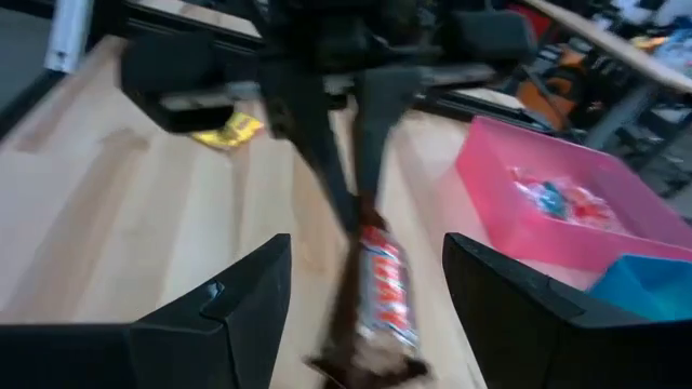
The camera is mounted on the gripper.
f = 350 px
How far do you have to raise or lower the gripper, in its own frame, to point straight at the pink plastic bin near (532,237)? Down: 11.1 centimetres.
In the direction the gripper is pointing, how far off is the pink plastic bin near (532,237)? 22.1 centimetres.
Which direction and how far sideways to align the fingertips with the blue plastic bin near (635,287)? Right: 23.7 centimetres.
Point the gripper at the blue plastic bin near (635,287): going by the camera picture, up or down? Down.
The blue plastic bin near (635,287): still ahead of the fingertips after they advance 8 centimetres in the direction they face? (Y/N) Y.
